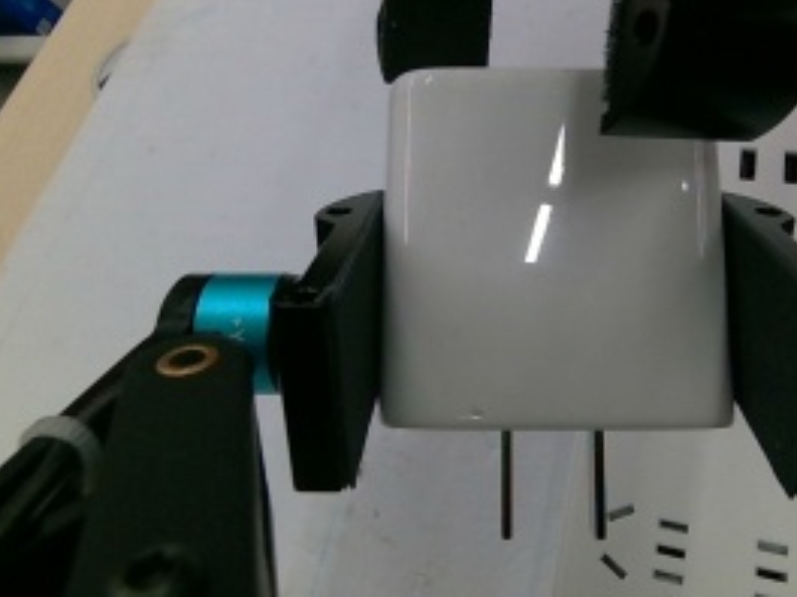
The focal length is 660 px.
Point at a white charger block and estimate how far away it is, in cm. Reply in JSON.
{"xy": [553, 312], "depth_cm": 9.1}
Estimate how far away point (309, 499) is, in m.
0.229
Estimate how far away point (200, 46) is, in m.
0.351
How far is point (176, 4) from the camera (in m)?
0.372
